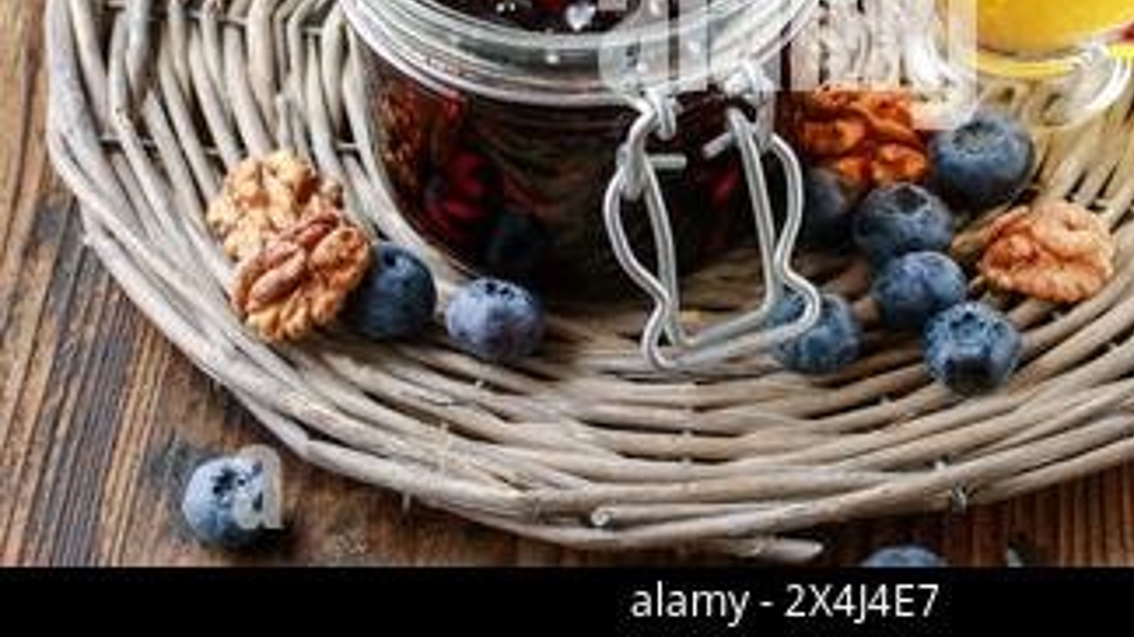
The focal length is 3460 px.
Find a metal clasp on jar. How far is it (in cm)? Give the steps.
Position in the image: (666, 257)
Edges: (715, 362), (726, 82)
Apparent span = √((726 − 715)² + (362 − 82)²) = 280 px
True span ≈ 4.9 cm
Distance = focal length × true span / apparent span = 3460 × 4.9 / 280 = 60.5 cm
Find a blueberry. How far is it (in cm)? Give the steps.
Position in the image: (981, 162)
Edges: (936, 187), (1027, 134)
Apparent span = √((1027 − 936)² + (187 − 134)²) = 105 px
True span ≈ 2.0 cm
Distance = focal length × true span / apparent span = 3460 × 2.0 / 105 = 65.9 cm
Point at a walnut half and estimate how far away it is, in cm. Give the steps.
Position in the image: (1044, 250)
Edges: (957, 246), (1114, 257)
Apparent span = √((1114 − 957)² + (257 − 246)²) = 157 px
True span ≈ 2.9 cm
Distance = focal length × true span / apparent span = 3460 × 2.9 / 157 = 63.9 cm
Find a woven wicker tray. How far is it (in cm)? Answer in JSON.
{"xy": [586, 414], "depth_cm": 62.0}
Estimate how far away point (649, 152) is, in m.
0.613
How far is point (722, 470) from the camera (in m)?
0.609
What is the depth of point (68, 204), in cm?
66.7
